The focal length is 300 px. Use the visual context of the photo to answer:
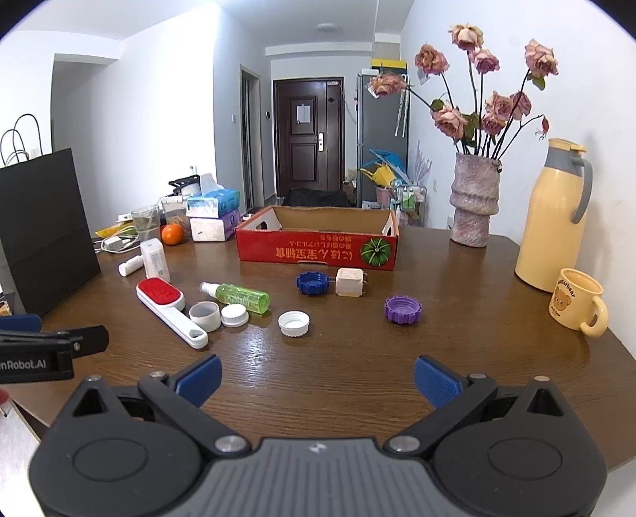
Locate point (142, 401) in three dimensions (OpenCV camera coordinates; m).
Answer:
(-0.053, 0.035, 0.073)

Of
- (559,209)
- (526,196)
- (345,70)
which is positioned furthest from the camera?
(345,70)

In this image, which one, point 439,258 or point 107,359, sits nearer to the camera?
point 107,359

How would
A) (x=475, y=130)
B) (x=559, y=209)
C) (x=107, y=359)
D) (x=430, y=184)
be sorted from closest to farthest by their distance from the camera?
(x=107, y=359)
(x=559, y=209)
(x=475, y=130)
(x=430, y=184)

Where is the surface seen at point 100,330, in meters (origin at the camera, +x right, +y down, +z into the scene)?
(-0.151, 0.030, 0.163)

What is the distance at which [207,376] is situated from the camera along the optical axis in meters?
0.111

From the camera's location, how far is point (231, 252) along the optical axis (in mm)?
678

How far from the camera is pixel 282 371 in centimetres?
33.4

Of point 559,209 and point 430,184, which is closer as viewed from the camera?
point 559,209

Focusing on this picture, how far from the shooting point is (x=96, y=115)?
2.475 m

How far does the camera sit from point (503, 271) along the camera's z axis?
1.880 feet

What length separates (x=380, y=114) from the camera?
2787 millimetres

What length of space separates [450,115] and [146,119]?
336.9 cm

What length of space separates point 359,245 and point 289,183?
15.610ft

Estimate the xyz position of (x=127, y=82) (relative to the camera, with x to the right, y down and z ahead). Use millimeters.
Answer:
(-2256, -2404, 2283)

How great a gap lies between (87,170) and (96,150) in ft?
1.143

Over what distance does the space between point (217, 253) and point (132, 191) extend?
3.213 meters

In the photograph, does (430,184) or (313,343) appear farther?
(430,184)

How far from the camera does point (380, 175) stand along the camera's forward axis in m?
2.743

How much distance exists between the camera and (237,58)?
2759 mm

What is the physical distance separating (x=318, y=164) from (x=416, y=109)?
2.555m

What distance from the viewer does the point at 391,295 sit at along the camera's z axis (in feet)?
1.611

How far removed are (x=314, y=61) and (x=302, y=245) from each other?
487.4 cm
